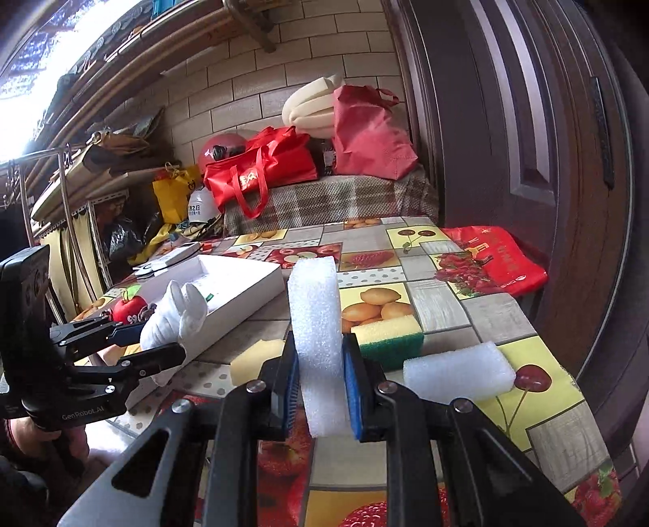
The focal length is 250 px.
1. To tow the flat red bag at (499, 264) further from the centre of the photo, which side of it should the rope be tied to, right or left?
right
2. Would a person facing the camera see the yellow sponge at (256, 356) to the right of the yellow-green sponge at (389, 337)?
yes
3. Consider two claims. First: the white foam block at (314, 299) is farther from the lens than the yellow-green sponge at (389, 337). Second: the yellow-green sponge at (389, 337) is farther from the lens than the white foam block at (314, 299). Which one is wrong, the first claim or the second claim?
the first claim
